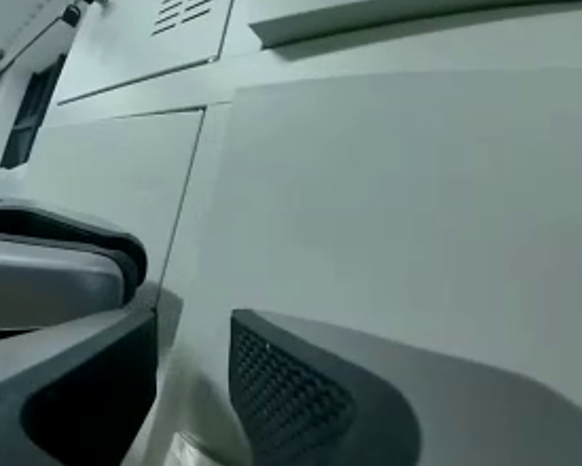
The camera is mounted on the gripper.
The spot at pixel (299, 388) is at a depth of 9 centimetres.
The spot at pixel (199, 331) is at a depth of 13 centimetres.
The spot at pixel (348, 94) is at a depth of 12 centimetres.
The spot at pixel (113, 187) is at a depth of 18 centimetres.
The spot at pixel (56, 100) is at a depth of 28 centimetres.
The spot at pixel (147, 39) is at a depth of 20 centimetres.
